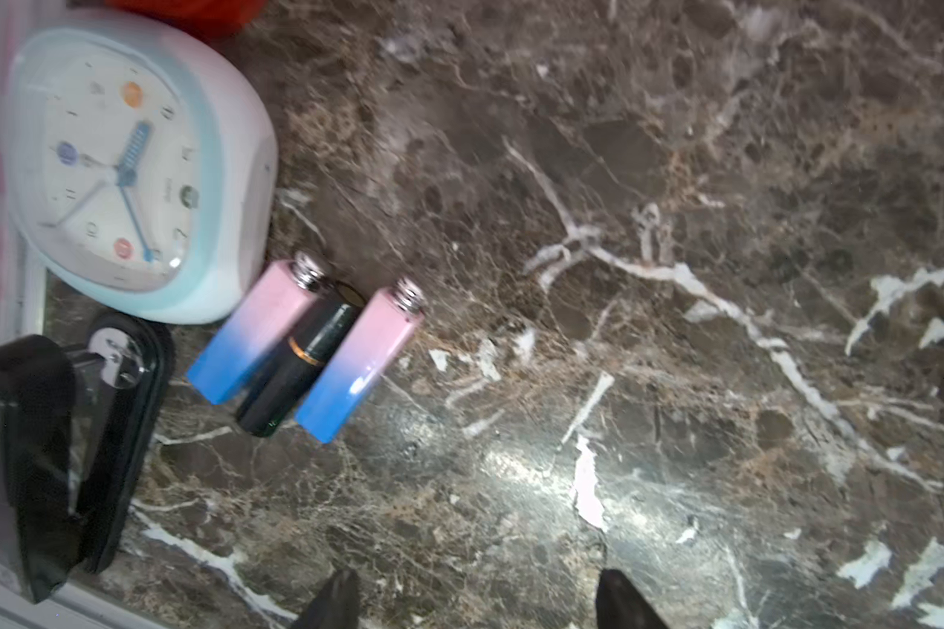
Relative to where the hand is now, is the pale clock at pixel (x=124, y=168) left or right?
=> left
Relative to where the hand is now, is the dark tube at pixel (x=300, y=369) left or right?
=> left
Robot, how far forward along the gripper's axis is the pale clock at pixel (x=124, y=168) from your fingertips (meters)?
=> 0.103m
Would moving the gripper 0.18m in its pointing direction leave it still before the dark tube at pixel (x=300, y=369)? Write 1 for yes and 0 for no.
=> 0
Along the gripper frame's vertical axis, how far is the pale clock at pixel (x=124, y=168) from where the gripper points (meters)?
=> up by 0.080m
